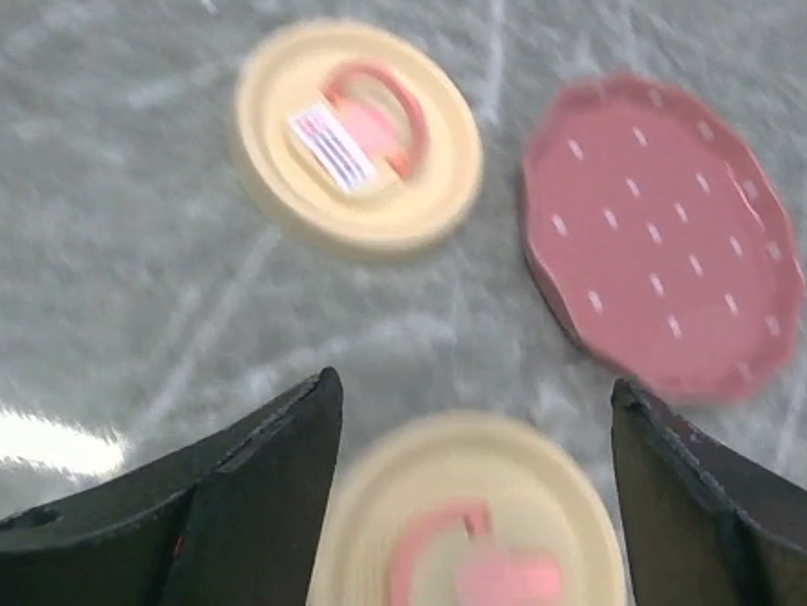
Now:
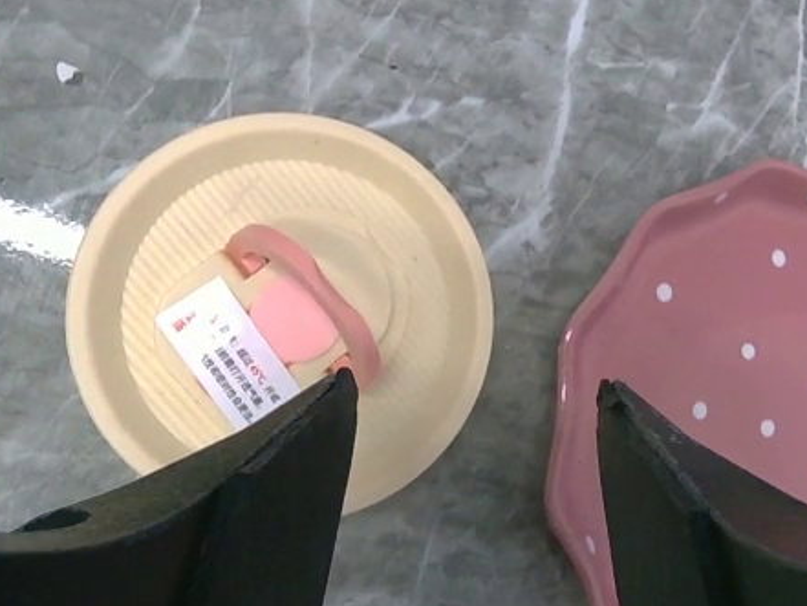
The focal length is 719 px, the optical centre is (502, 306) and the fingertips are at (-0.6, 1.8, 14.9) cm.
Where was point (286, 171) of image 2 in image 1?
[350, 56]
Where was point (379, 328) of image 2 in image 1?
[414, 144]
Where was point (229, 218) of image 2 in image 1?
[321, 77]
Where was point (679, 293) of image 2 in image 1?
[585, 151]
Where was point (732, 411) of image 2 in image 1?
[632, 224]
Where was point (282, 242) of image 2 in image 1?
[356, 89]
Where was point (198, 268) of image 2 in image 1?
[308, 99]
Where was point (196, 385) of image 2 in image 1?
[315, 158]
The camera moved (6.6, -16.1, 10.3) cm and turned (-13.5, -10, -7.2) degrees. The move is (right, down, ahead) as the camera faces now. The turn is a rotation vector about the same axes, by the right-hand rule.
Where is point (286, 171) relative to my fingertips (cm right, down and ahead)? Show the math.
In image 1: (350, 56)
Lens distortion: small
Corrected for the turn = (350, 56) rotated by (13.5, 10, 7.2) degrees = (514, -159)
Parallax in y = -159 - 171 = -330 px
Pixels from centre = -159 - 306 = -465 px
Depth = (focal length * move down - pixels from centre * move ahead) / parallax = (719 * (-16.1) - (-465) * 10.3) / (-330) = (-11575.9 - (-4789.5)) / (-330) = -6786.4 / (-330) = 20.6 cm
Right of the camera = (x - centre x) * depth / focal length = (286 - 502) * 20.6 / 719 = -6.2 cm
Down from the camera = (y - centre y) * depth / focal length = (171 - 306) * 20.6 / 719 = -3.9 cm
Offset = (right, down, depth) - fingertips = (-6.2, -3.9, 20.6) - (-0.6, 1.8, 14.9) = (-5.6, -5.7, 5.7) cm
Would the fingertips close on that exact spot? no
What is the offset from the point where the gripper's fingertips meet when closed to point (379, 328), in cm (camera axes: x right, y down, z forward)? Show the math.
In image 1: (414, 144)
Lens distortion: small
Corrected for the turn = (414, 144) rotated by (13.5, 10, 7.2) degrees = (572, -49)
Parallax in y = -49 - 328 = -377 px
Pixels from centre = -49 - 306 = -355 px
Depth = (focal length * move down - pixels from centre * move ahead) / parallax = (719 * (-16.1) - (-355) * 10.3) / (-377) = (-11575.9 - (-3656.5)) / (-377) = -7919.4 / (-377) = 21.0 cm
Right of the camera = (x - centre x) * depth / focal length = (379 - 502) * 21.0 / 719 = -3.6 cm
Down from the camera = (y - centre y) * depth / focal length = (328 - 306) * 21.0 / 719 = 0.6 cm
Offset = (right, down, depth) - fingertips = (-3.6, 0.6, 21.0) - (-0.6, 1.8, 14.9) = (-3.0, -1.2, 6.1) cm
Would the fingertips close on that exact spot? no
